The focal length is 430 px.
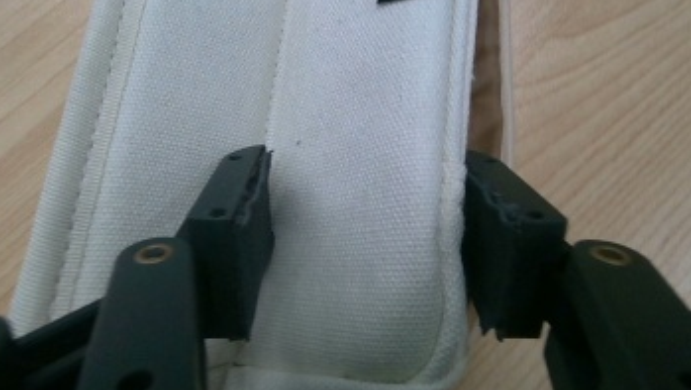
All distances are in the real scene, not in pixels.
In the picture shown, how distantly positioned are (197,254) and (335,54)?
0.063m

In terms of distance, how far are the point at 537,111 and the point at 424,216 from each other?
0.068 m

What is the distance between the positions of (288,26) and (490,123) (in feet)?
0.217

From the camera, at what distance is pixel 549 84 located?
0.440 feet

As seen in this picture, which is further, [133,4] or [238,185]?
[133,4]

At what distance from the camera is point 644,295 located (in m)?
0.064

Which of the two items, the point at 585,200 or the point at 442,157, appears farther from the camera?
the point at 585,200

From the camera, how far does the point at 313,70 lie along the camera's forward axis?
0.114 metres

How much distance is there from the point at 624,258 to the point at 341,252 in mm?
52

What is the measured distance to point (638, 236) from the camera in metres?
0.122

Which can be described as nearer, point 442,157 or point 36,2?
point 442,157

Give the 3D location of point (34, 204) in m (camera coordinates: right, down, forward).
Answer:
(-0.093, 0.003, 0.124)

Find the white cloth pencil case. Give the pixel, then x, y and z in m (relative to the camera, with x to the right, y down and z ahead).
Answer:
(307, 131), at (-0.010, -0.016, 0.109)

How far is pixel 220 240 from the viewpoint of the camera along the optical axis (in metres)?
0.075

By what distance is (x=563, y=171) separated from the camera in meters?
0.127

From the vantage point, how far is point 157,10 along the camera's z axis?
0.112m

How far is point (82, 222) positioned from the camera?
10.1 centimetres

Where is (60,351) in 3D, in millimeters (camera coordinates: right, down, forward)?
(-44, 24, 64)
